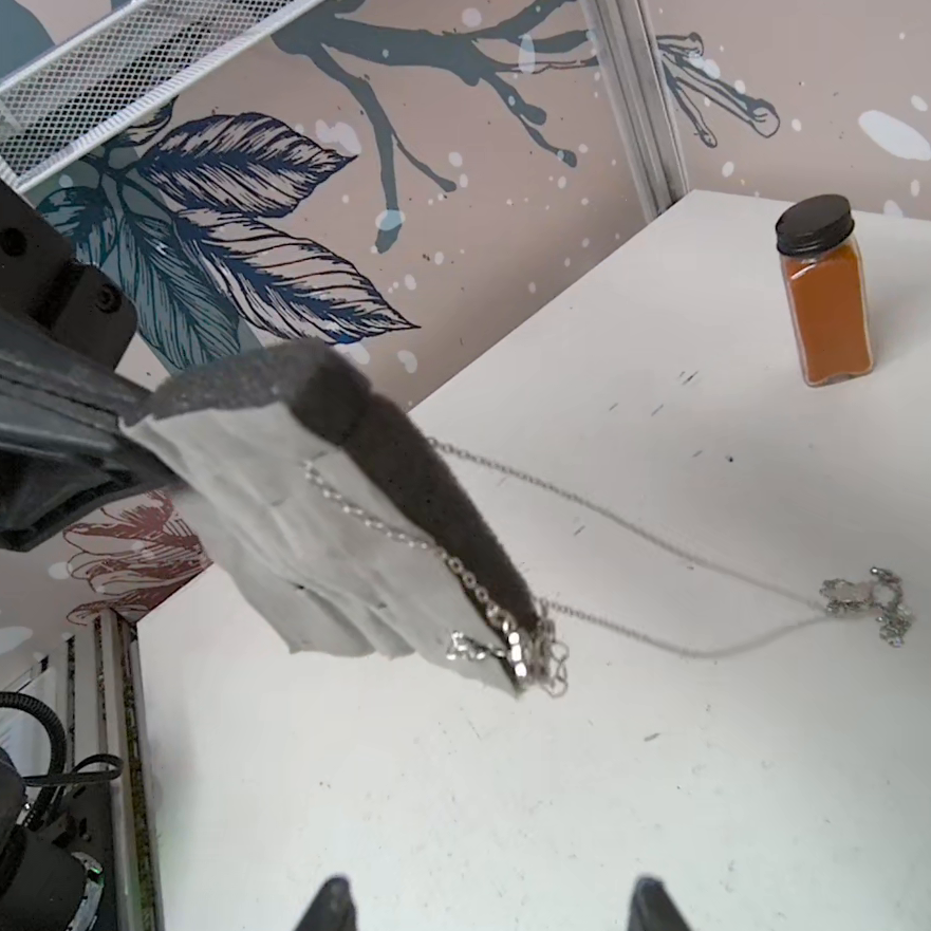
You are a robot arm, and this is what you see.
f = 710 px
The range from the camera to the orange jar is forty-two centimetres.
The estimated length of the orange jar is eleven centimetres.
